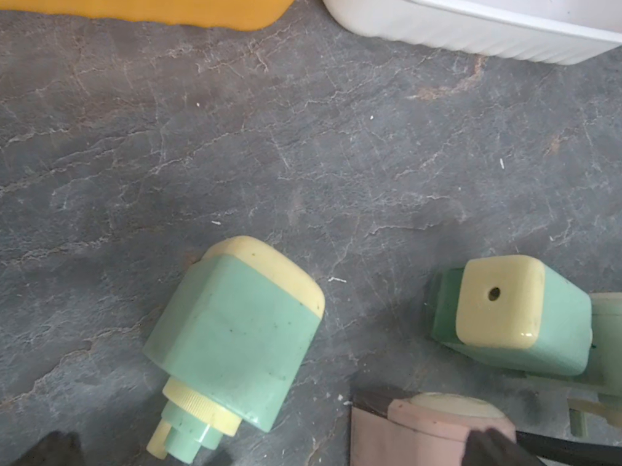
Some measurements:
[request] ok so the surface at (293,21) and the surface at (282,268), which one is further away from the camera in this shot
[reply] The surface at (293,21)
[request] ok so the green sharpener at (239,334) and the surface at (165,83), which one is further away from the camera in this shot
[reply] The surface at (165,83)
[request] ok so the surface at (365,139) and the surface at (196,329), which one is further away from the camera in this shot
[reply] The surface at (365,139)
[request] ok so the surface at (438,299) and the surface at (269,182), which one is further away from the camera in this shot
[reply] The surface at (438,299)
[request] Measure the green sharpener at (239,334) to the surface at (438,299), straight line.
[reply] 198 mm
[request] Calculate the distance from the surface at (269,182) to the surface at (365,139).
[reply] 90 mm
[request] Distance of the surface at (165,83) relative to the surface at (282,268)?
[reply] 143 mm
